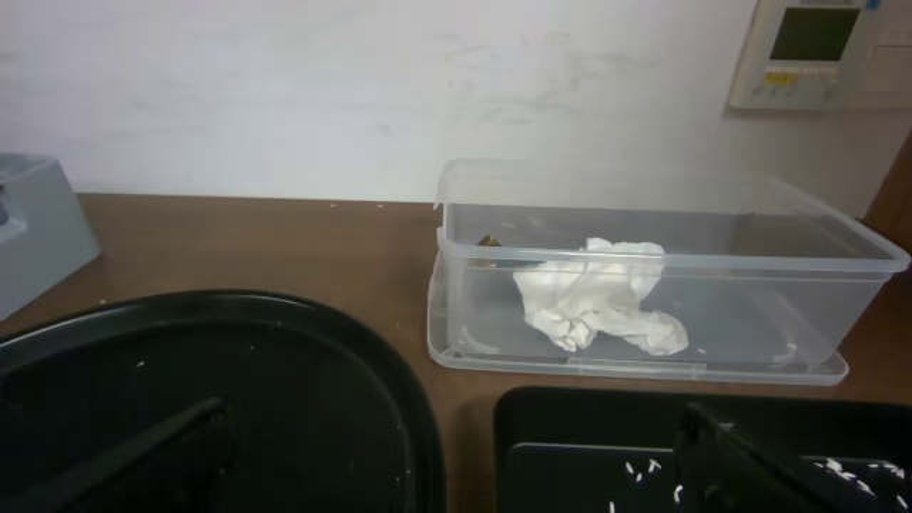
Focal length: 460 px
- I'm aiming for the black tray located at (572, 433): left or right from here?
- Right.
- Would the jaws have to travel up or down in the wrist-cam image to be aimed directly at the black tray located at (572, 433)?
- Down.
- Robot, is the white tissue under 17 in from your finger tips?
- Yep.
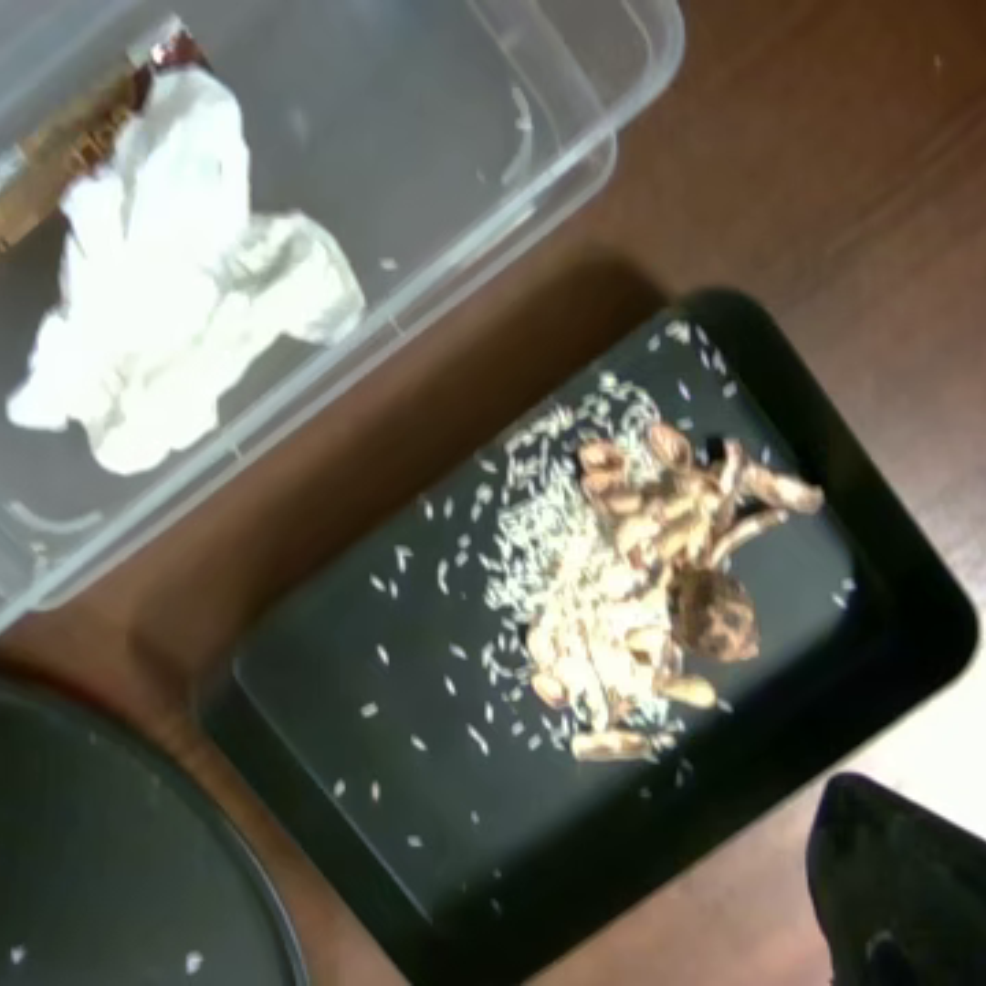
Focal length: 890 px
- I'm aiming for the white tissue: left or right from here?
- Left.
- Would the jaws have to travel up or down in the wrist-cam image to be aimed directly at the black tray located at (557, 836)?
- Down.
